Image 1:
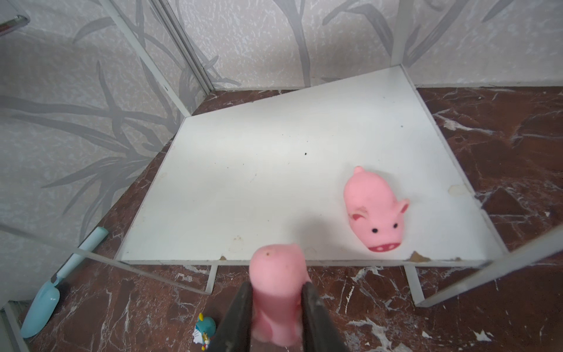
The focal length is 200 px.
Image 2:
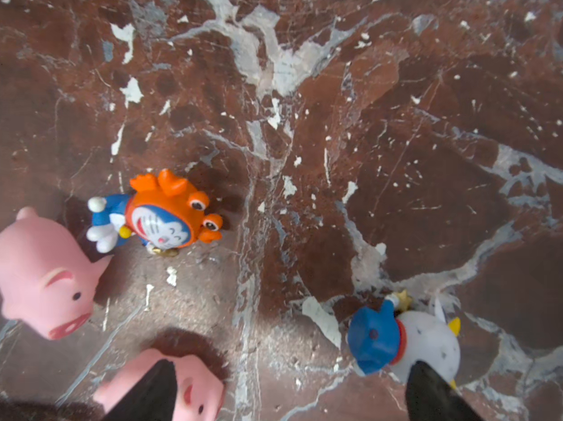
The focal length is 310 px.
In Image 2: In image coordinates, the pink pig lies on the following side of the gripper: left.
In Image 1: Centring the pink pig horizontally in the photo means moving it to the left.
